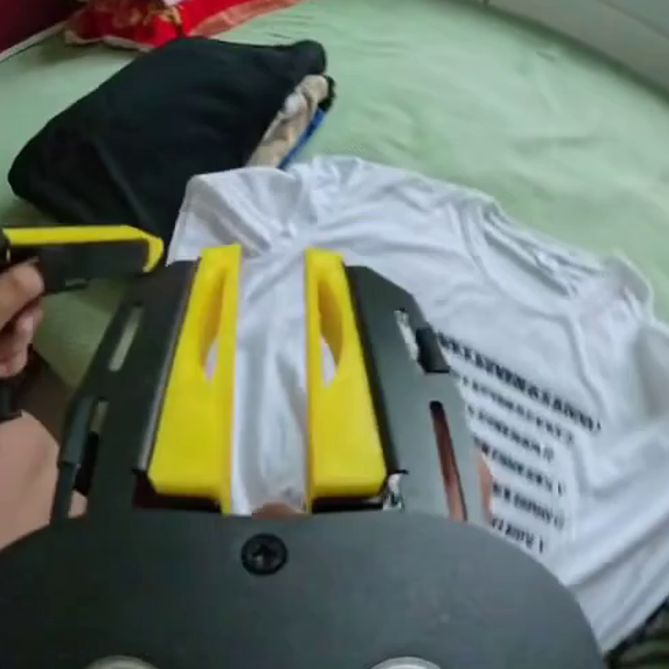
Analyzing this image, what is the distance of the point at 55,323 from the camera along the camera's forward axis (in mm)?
347

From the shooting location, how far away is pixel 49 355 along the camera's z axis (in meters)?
0.354

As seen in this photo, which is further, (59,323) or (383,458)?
(59,323)

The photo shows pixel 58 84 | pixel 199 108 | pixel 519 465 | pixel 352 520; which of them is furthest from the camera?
pixel 58 84

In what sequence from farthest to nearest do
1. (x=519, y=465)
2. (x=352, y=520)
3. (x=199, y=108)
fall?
(x=199, y=108), (x=519, y=465), (x=352, y=520)

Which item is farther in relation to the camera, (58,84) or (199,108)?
(58,84)

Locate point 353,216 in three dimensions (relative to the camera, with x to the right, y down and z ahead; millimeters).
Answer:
(24, -132, 420)

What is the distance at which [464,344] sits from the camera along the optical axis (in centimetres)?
37.5

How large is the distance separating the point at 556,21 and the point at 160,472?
1679 millimetres

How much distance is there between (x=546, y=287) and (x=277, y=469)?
0.346 m

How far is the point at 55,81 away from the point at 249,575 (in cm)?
88.5

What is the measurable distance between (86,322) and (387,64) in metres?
0.705

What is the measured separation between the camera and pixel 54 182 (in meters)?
0.336

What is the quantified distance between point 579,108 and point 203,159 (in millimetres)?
830

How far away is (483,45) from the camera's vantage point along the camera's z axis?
0.781 meters

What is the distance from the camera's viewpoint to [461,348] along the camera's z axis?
373 millimetres

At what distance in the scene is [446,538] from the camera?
5.5 centimetres

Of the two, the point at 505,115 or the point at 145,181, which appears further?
the point at 505,115

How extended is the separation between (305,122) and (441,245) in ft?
0.729

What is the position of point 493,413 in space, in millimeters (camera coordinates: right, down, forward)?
(147, 76, 342)

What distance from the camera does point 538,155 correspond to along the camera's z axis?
1.765ft

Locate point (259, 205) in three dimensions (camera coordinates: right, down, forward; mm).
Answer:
(-79, -136, 384)

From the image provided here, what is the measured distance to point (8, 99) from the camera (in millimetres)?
469
